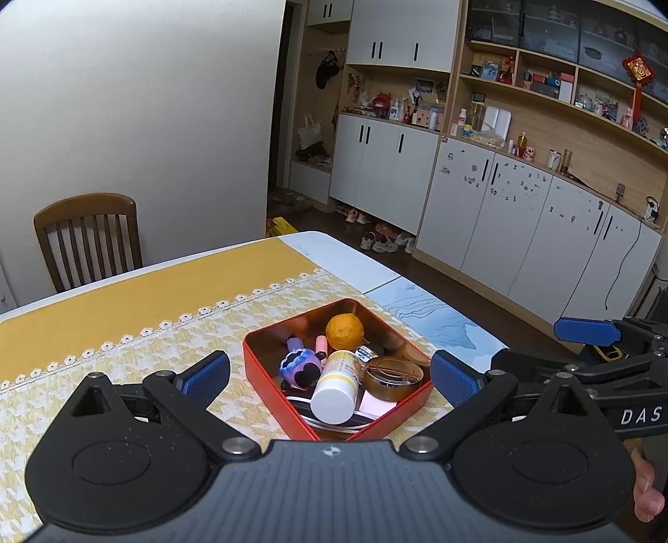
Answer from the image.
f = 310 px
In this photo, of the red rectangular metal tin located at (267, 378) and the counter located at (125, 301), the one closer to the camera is the red rectangular metal tin.
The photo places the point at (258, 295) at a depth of 54.3 centimeters.
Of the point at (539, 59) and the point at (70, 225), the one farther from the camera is the point at (539, 59).
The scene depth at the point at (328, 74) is 272.1 centimeters.
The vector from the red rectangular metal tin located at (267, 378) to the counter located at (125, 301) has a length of 33.9 centimeters.
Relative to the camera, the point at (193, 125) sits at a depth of 106.5 centimeters.
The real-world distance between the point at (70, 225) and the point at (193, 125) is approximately 62.8 centimeters.
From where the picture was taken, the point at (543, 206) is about 154.3 centimeters away.
